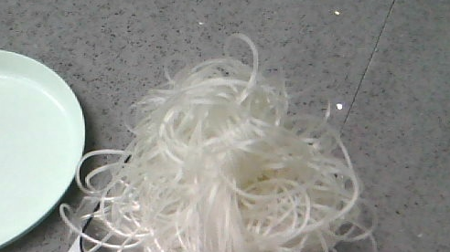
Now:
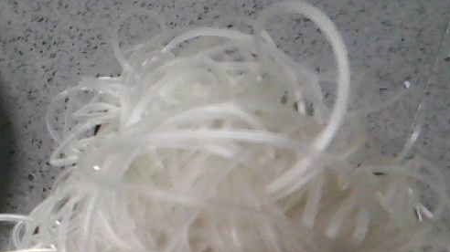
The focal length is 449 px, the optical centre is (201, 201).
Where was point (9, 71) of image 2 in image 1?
[91, 98]
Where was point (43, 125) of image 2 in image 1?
[113, 127]
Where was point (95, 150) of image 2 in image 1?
[162, 111]
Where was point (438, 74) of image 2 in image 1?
[358, 100]
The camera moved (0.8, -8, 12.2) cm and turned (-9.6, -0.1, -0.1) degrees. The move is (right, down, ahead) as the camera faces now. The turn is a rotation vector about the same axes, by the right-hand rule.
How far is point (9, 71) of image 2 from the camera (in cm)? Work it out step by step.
Same point in image 1: (91, 98)
Lens distortion: small
With the camera's turn undone = (91, 98) rotated by (9.6, 0.1, 0.1) degrees = (86, 15)
Shift in x = 86 - 9 = 77 px
Pixels from centre = 86 - 201 = -115 px
Depth = (focal length × move right - pixels from centre × move ahead) / shift = (449 × 0.8 - (-115) × 12.2) / 77 = (359.2 - (-1403)) / 77 = 1762.2 / 77 = 22.9 cm
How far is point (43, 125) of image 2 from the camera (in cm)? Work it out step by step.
Same point in image 1: (113, 127)
Lens distortion: small
With the camera's turn undone = (113, 127) rotated by (9.6, 0.1, 0.1) degrees = (110, 47)
Shift in y = 47 - 125 = -78 px
Pixels from centre = 47 - 201 = -154 px
Depth = (focal length × move down - pixels from centre × move ahead) / shift = (449 × (-8) - (-154) × 12.2) / (-78) = (-3592 - (-1878.8)) / (-78) = -1713.2 / (-78) = 22.0 cm
